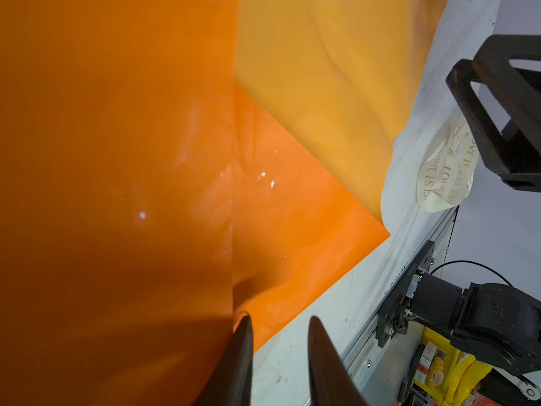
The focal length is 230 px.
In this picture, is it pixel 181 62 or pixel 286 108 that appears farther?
pixel 286 108

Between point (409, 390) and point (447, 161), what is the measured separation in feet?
2.216

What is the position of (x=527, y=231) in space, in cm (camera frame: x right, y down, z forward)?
(54.4, 5.7, 45.1)

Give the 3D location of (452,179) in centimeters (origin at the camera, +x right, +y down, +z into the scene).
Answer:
(24.8, -3.0, 29.5)

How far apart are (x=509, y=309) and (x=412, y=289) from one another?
0.339 feet

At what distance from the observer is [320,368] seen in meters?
0.068

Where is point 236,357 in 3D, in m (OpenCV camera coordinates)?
(-0.010, 0.045, 0.072)

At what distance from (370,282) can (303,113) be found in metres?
0.207

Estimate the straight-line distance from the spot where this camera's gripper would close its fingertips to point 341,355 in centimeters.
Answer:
18.3

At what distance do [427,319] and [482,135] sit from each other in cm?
25.9

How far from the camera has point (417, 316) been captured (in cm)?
31.8

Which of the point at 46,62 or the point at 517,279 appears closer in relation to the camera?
the point at 46,62

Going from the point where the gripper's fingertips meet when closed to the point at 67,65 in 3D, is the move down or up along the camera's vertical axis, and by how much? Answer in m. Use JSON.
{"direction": "up", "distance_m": 0.076}

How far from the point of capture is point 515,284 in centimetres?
49.8

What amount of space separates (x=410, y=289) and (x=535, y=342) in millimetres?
127

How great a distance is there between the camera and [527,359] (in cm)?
23.0

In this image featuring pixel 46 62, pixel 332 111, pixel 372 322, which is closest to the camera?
pixel 46 62

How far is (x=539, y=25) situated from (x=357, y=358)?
576 mm

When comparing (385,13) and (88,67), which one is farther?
(385,13)

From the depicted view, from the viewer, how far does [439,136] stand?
280 mm

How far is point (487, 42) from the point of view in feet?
0.385

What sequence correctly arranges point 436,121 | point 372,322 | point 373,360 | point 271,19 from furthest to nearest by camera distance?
point 373,360 → point 372,322 → point 436,121 → point 271,19

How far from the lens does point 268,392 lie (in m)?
0.154

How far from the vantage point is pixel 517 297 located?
0.884 ft

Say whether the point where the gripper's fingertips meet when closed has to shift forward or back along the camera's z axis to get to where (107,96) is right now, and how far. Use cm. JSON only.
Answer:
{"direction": "back", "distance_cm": 4.2}

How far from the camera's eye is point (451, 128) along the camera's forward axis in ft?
0.997

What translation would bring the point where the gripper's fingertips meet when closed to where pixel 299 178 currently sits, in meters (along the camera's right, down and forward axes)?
(0.007, -0.059, 0.000)
